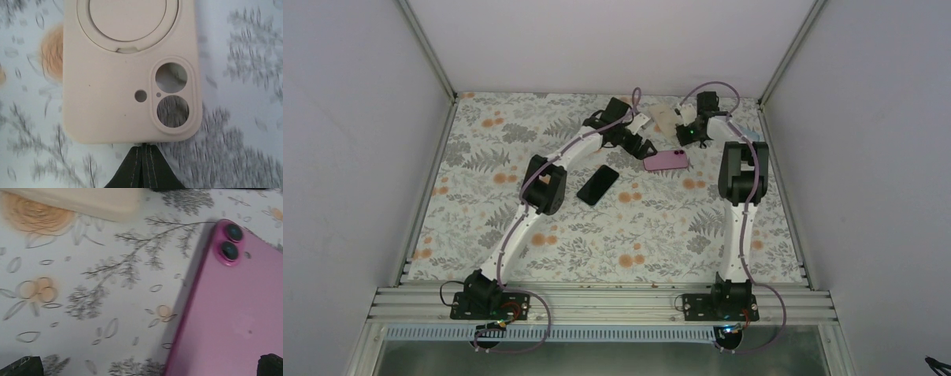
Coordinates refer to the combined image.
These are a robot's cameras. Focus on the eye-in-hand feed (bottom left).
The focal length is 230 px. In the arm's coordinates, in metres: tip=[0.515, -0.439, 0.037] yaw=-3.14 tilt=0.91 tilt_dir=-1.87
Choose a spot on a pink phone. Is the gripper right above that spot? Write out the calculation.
Pink phone: pixel (236, 328)
Where the gripper would land: (133, 370)
Gap right in the image ≈ 0.063 m
Gap up in the image ≈ 0.025 m
Image right, in the arm's axes = (cos(yaw), sin(yaw)) = (cos(-3.14), sin(-3.14)) = (-1.000, -0.002)
Image up, in the arm's axes = (-sin(yaw), cos(yaw)) = (0.002, -1.000)
Move = gap right × image right + gap up × image up = 0.063 × (-1.000, -0.002) + 0.025 × (0.002, -1.000) = (-0.063, -0.025) m
Goal = tip + move = (0.515, -0.439) + (-0.063, -0.025) = (0.452, -0.464) m
Length of the move = √((-0.063)² + (-0.025)²) = 0.068 m
Lined up (within 0.02 m)? 0.068 ≥ 0.02, so no
